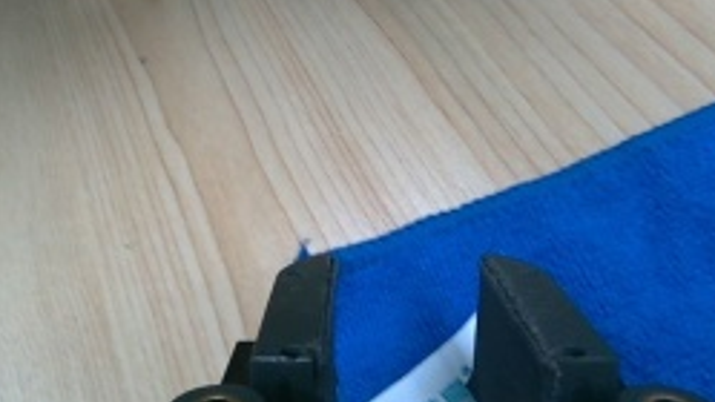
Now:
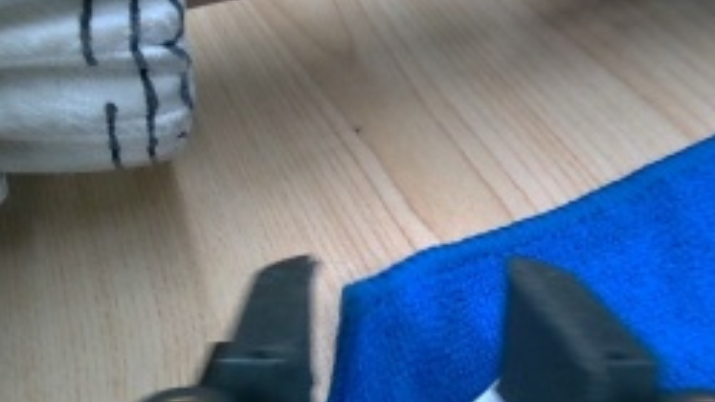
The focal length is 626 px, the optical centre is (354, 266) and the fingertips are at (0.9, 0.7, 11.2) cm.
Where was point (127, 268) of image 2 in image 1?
out of view
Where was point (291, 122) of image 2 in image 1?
[89, 49]
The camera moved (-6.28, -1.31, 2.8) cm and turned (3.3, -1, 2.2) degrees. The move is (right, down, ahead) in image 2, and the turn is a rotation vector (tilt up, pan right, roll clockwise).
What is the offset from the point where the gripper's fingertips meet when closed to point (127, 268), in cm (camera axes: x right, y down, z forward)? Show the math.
Match in image 1: out of view, so can't triangulate
Estimated depth ≈ 14.6 cm
Right of the camera = (x − centre x) × depth / focal length = (127 − 354) × 14.6 / 626 = -5.3 cm
Down from the camera = (y − centre y) × depth / focal length = (268 − 266) × 14.6 / 626 = 0.0 cm
Offset = (right, down, depth) − fingertips = (-5.3, 0.0, 14.6) − (0.9, 0.7, 11.2) = (-6.2, -0.7, 3.4) cm
Between the fingers? no
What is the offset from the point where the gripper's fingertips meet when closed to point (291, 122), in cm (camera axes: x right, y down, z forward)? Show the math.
Match in image 1: (89, 49)
Lens distortion: small
Corrected for the turn = (89, 49) rotated by (-3.3, 1, -2.2) degrees = (99, 100)
Parallax in x = 99 − 291 = -192 px
Pixels from centre = 99 − 354 = -255 px
Depth = (focal length × move right − pixels from centre × move ahead) / parallax = (626 × (-6.28) − (-255) × 2.8) / (-192) = (-3931.28 − (-714)) / (-192) = -3217.28 / (-192) = 16.8 cm
Right of the camera = (x − centre x) × depth / focal length = (291 − 354) × 16.8 / 626 = -1.7 cm
Down from the camera = (y − centre y) × depth / focal length = (122 − 266) × 16.8 / 626 = -3.9 cm
Offset = (right, down, depth) − fingertips = (-1.7, -3.9, 16.8) − (0.9, 0.7, 11.2) = (-2.6, -4.6, 5.6) cm
Between the fingers? no
